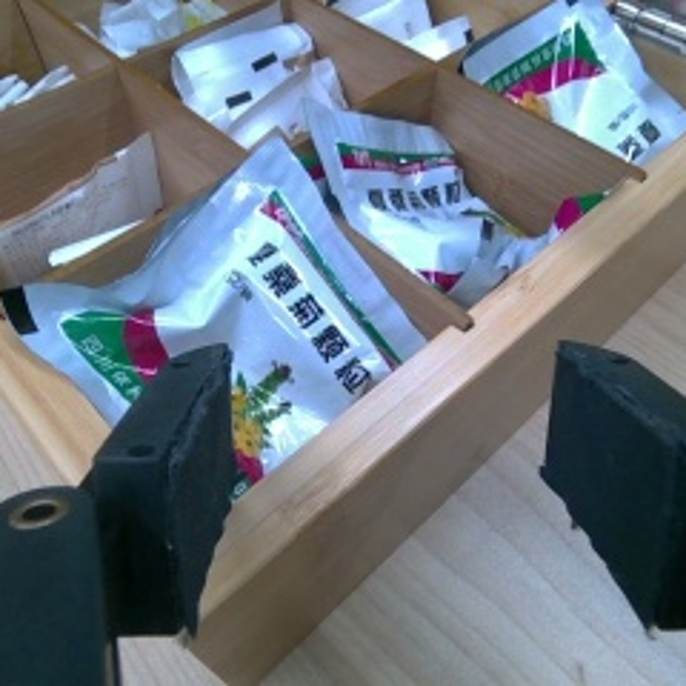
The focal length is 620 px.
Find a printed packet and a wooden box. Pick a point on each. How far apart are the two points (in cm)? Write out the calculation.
Printed packet: pixel (252, 281), depth: about 14.3 cm
Wooden box: pixel (324, 518), depth: about 11.1 cm
Offset in the image plane: about 4.9 cm
Depth offset = 14.3 - 11.1 = 3.2 cm
Distance = sqrt(offset in the image plane^2 + depth offset^2) = sqrt(4.9^2 + 3.2^2) = 5.9 cm
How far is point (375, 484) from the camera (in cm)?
12.2
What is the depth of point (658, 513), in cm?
6.9
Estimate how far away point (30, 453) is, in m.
0.20
